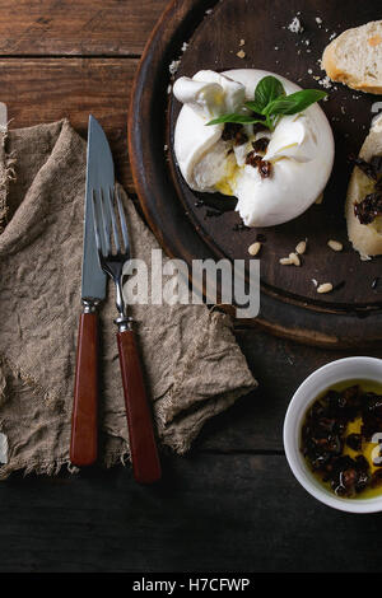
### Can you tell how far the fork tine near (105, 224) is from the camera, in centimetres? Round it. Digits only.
57

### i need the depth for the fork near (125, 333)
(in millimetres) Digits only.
559

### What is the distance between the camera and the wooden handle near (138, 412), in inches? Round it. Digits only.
22

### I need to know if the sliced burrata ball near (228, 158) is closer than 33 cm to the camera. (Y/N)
N

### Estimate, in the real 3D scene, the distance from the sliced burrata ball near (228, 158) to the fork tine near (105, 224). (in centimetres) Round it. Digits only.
9

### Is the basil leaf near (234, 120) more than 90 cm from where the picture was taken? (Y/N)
N

